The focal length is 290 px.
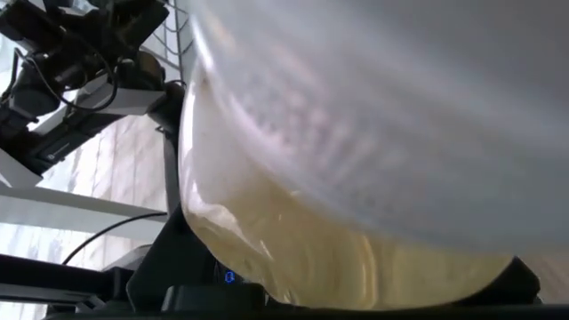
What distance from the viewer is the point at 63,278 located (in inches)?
12.14

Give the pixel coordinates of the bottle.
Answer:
[356,178]

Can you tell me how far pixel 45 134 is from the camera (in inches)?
19.37

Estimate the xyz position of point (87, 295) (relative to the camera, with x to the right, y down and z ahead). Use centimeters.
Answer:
(-22.3, 15.6, 32.2)

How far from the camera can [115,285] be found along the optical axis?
34.8 cm

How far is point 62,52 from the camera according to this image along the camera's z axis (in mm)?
423

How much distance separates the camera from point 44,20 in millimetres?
394

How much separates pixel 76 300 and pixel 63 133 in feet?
1.036

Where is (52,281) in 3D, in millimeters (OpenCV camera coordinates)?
(-245, 131, 300)

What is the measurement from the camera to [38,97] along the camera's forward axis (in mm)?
444

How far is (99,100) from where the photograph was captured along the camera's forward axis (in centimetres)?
48.2

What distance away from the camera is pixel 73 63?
1.423ft

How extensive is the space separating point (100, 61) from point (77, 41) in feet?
0.124
